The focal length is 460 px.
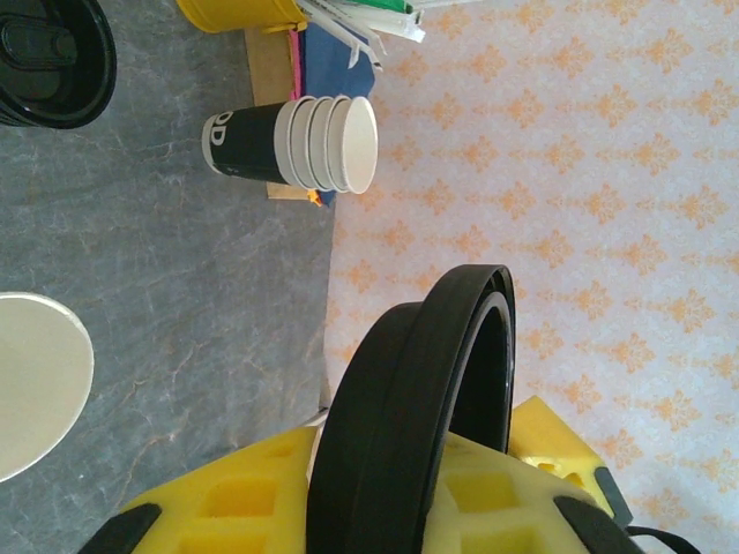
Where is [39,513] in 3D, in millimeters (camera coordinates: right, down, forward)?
(-243, 177, 338)

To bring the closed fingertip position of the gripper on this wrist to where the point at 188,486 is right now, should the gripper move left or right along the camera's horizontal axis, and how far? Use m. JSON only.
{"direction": "left", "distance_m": 0.027}

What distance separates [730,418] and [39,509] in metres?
0.800

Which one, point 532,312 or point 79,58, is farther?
point 532,312

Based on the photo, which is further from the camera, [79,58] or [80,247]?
[80,247]

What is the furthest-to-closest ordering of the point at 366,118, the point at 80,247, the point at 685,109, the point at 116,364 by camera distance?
the point at 685,109
the point at 366,118
the point at 116,364
the point at 80,247

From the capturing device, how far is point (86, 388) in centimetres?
24.0

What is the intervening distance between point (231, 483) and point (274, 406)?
23.41 inches

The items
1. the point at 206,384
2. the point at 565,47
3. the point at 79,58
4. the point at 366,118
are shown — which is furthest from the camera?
the point at 565,47

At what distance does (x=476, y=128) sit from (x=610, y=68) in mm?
203

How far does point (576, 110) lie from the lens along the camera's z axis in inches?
26.45

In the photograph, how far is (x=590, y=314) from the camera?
67.5 centimetres

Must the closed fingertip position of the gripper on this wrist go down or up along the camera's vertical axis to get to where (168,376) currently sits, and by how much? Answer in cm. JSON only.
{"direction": "down", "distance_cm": 6.2}

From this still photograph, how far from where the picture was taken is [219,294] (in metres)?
0.505

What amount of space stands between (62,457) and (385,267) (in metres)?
0.539

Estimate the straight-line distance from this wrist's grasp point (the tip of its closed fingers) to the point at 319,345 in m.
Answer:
0.668

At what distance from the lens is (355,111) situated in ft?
1.313

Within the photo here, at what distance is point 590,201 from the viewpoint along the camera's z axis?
2.195 ft

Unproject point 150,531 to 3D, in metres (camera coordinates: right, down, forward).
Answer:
(-0.027, 0.032, 0.056)

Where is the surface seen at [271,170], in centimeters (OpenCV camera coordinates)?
(-8.7, -10.2, 42.8)

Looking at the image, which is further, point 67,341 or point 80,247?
point 80,247

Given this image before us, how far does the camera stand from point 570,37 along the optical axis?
2.204 feet

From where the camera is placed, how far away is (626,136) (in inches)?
25.54

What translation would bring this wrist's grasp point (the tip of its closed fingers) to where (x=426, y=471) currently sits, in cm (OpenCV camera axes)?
(0.7, -0.8, -3.2)

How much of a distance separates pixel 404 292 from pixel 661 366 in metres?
0.393

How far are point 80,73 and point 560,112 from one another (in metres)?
0.631

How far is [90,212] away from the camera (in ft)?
1.153
